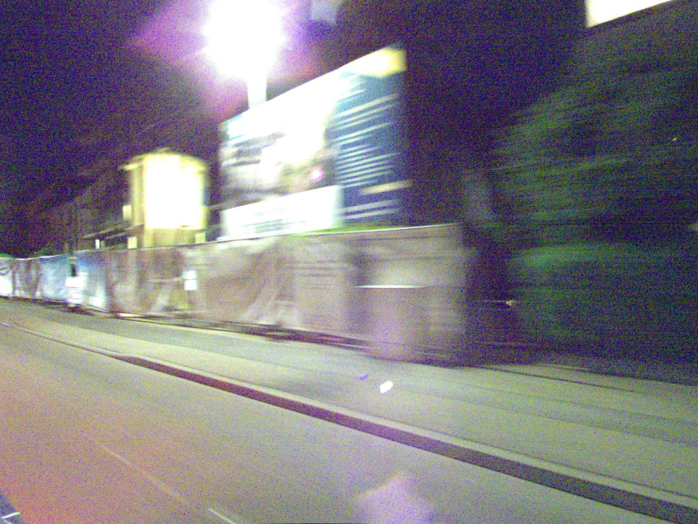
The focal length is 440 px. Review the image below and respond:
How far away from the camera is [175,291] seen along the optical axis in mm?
10372

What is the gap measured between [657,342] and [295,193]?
635 centimetres

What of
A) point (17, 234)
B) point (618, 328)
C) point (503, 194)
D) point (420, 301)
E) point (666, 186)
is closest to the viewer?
point (666, 186)

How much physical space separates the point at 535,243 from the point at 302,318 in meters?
4.36

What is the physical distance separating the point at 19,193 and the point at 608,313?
6422cm

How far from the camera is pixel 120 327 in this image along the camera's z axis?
33.8 feet

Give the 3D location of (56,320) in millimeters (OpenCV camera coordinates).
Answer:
(-8494, 1659, 12078)

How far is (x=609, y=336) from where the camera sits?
574 cm

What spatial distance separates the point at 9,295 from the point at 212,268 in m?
17.5

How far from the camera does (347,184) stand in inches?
318

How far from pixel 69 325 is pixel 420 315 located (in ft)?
31.0

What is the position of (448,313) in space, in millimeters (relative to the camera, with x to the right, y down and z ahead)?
(1392, 700, 6236)

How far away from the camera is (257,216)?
9.66m

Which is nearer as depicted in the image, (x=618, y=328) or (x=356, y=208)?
(x=618, y=328)

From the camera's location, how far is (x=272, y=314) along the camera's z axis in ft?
27.6

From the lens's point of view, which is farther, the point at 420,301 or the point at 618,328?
the point at 420,301

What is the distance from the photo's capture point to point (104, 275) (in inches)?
479

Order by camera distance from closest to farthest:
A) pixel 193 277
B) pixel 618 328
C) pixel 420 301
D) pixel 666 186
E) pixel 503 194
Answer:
pixel 666 186
pixel 618 328
pixel 420 301
pixel 193 277
pixel 503 194

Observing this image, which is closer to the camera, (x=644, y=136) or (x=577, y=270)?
(x=644, y=136)

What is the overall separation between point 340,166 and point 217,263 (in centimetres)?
349

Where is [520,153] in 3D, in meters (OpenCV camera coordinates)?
(2.52, -1.56, 6.63)

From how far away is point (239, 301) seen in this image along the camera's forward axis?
29.8 feet

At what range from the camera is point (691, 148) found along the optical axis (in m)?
5.01
